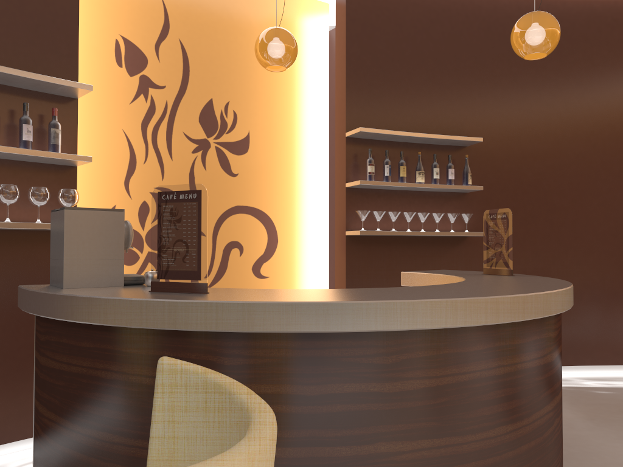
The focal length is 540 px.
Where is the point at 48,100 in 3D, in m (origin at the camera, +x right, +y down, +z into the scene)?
(-1.66, -0.84, 3.41)

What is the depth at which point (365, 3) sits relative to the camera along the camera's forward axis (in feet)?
15.9

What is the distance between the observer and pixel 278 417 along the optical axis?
1772mm

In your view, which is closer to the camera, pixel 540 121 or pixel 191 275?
pixel 191 275

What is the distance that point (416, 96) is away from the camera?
503 cm

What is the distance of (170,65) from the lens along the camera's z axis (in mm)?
4675

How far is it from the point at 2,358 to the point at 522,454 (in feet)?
9.43

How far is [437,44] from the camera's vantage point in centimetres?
512

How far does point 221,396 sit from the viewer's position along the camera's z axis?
3.67 ft

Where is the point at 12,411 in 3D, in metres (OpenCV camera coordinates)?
(-1.79, 1.07, 3.24)

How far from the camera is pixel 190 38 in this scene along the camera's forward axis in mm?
4781

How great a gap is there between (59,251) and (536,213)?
14.7ft

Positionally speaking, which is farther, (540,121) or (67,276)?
(540,121)

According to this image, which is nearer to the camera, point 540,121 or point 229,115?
point 229,115

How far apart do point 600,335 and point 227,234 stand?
12.5ft

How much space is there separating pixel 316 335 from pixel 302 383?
16cm

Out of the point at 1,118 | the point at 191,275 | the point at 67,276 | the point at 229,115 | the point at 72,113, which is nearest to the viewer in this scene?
the point at 191,275

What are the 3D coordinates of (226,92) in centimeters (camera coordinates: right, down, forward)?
(-78, -130, 496)

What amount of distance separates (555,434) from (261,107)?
12.5 feet

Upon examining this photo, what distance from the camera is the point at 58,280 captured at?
230cm

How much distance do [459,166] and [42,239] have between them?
3.63 m

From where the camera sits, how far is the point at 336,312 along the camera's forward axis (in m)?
1.74

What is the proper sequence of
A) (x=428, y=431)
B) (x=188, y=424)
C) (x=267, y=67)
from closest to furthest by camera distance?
1. (x=188, y=424)
2. (x=428, y=431)
3. (x=267, y=67)
